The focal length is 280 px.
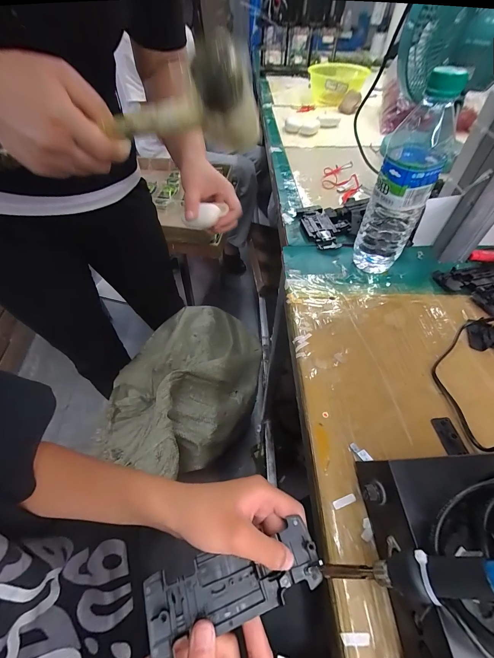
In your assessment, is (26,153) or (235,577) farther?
(26,153)

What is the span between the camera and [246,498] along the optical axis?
0.753 ft

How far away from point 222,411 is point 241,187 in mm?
939

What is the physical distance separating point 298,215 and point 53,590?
59.3 cm

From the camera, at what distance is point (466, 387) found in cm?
30.8

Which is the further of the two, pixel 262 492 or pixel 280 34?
pixel 280 34

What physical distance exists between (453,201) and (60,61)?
0.48 meters

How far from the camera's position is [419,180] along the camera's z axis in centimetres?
31.6

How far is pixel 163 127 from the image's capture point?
0.853 ft

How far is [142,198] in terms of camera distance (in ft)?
1.89

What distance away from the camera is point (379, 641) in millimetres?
195

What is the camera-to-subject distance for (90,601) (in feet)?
1.01

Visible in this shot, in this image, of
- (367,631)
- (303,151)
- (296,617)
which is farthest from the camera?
(303,151)

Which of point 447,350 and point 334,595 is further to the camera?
point 447,350

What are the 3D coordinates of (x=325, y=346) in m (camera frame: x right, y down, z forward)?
(0.095, 0.021, 0.342)

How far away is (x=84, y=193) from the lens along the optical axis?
1.499ft

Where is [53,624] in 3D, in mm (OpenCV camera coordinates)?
(-186, 283, 272)

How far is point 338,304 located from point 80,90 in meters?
0.35

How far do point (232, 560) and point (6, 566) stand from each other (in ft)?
0.60

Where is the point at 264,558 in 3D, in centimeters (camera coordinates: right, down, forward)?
(1.3, 16.6, 20.5)

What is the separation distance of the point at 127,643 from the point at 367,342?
42.4cm

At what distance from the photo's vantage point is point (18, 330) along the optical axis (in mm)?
1094

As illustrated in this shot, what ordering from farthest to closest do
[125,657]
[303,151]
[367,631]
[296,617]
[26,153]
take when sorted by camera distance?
1. [303,151]
2. [296,617]
3. [125,657]
4. [26,153]
5. [367,631]
